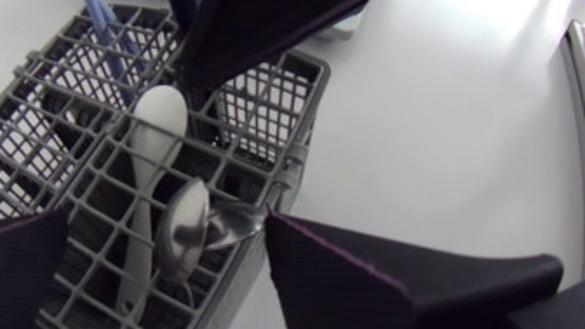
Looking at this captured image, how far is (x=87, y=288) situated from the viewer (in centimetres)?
12.4

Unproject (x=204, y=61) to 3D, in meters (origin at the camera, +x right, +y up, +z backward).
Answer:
(-0.030, 0.035, -0.129)

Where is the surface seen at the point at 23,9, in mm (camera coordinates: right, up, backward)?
(-316, 186, -366)

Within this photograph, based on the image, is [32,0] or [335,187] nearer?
[335,187]

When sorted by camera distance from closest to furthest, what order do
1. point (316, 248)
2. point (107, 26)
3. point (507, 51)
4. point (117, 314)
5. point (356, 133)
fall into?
1. point (316, 248)
2. point (117, 314)
3. point (107, 26)
4. point (356, 133)
5. point (507, 51)

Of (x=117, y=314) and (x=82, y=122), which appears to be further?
(x=82, y=122)

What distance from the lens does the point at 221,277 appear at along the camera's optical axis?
0.420 ft

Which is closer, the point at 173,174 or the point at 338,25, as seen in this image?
the point at 173,174

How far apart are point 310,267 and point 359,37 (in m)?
0.323

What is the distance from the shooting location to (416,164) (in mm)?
299

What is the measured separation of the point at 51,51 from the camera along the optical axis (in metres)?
0.175

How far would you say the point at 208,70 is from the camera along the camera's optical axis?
0.428 feet

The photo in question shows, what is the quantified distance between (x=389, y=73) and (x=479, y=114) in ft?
0.304

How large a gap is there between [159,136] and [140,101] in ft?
0.062

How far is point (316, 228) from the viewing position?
8.3 centimetres

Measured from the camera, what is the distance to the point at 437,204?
0.284m

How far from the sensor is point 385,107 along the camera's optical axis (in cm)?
32.4

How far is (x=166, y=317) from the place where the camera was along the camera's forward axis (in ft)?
0.412

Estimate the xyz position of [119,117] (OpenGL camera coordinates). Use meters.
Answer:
(-0.072, 0.019, -0.153)

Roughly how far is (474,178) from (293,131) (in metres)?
0.205

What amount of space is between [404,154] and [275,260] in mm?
226

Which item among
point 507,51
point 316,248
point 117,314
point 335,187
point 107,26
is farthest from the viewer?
point 507,51

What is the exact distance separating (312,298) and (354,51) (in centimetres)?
31.1
